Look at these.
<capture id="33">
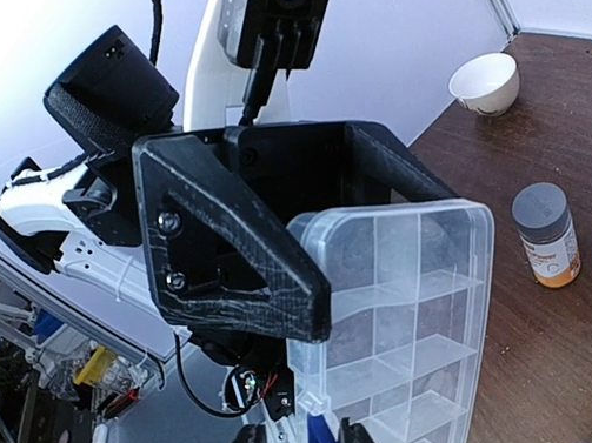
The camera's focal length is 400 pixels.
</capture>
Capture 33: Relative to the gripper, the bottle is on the right.
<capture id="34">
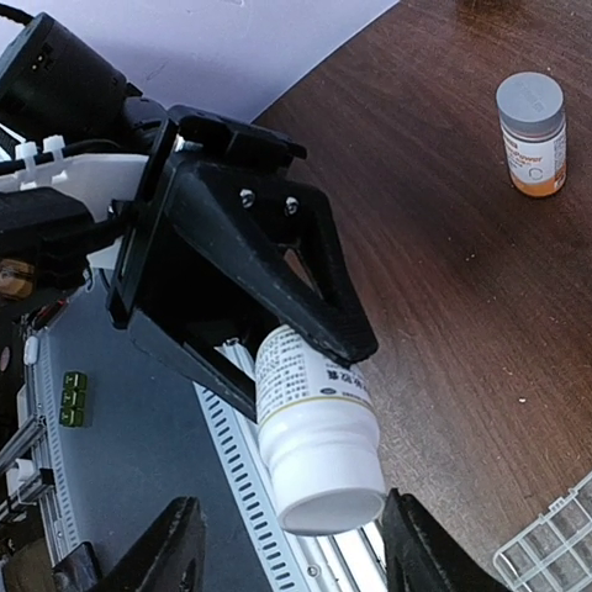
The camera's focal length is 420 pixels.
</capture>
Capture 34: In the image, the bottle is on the right.
